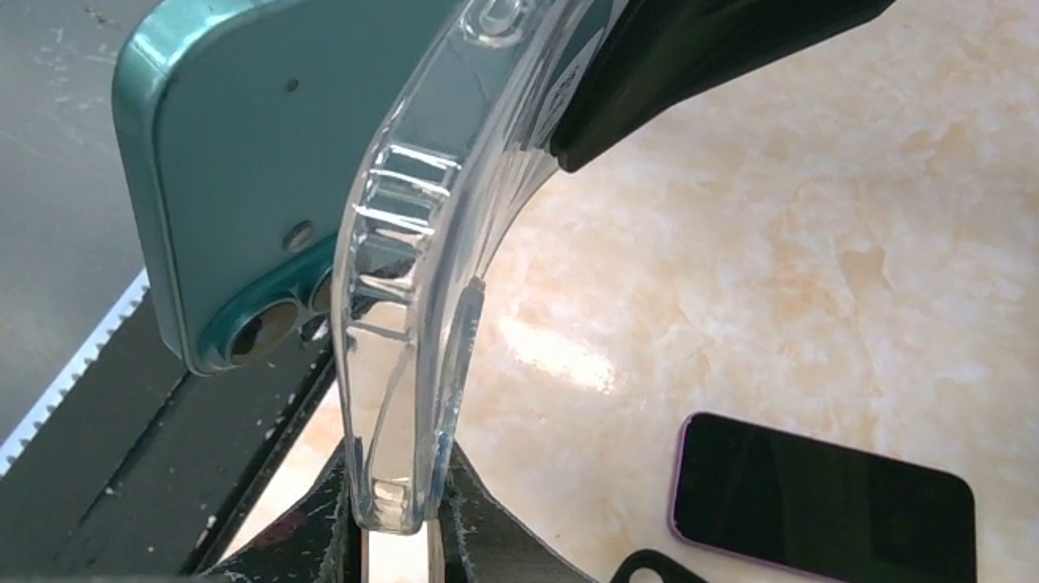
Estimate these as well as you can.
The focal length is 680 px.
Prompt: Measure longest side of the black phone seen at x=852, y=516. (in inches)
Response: 5.8

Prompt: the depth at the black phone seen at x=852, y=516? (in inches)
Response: 13.3

